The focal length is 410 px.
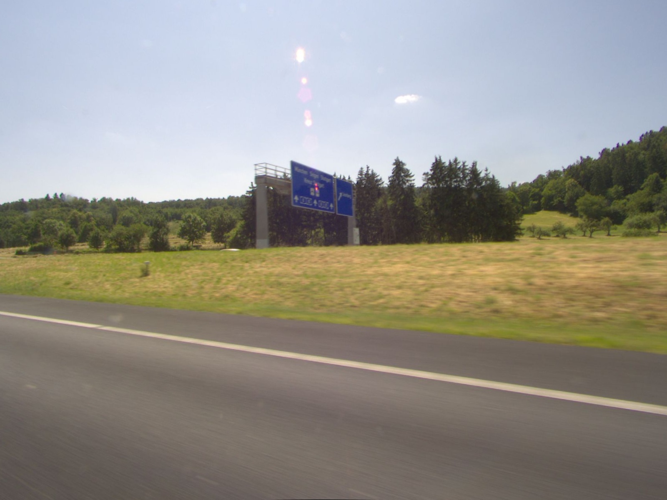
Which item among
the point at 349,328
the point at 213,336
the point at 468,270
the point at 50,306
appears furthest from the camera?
the point at 468,270

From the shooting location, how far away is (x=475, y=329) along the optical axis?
8.69 metres

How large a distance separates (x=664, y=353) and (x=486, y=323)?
3.66m

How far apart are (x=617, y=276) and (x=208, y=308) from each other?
12.1 meters

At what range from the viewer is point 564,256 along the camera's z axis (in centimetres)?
1562

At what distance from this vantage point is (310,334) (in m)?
8.22

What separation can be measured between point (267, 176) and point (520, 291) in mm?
25726

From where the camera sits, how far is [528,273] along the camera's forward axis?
1334 cm

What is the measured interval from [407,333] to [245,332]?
3.31 meters

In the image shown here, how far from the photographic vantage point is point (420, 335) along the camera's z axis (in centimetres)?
829

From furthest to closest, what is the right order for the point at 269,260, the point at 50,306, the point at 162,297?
the point at 269,260 → the point at 162,297 → the point at 50,306

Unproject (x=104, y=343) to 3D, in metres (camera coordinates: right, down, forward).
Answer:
(-4.11, 1.60, 7.20)

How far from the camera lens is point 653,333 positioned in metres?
8.96

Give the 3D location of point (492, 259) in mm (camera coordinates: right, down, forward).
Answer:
(6273, 369, 16346)

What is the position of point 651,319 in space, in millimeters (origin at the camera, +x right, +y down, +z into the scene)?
(7473, 1573, 9840)

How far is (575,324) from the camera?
1001 centimetres

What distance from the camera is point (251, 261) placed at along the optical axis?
2265 centimetres

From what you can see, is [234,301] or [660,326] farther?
[234,301]

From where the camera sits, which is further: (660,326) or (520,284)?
(520,284)

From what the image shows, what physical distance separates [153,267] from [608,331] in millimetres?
22171

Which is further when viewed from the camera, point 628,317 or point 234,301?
point 234,301

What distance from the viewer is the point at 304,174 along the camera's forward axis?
3962 cm

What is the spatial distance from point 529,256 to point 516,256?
0.44m
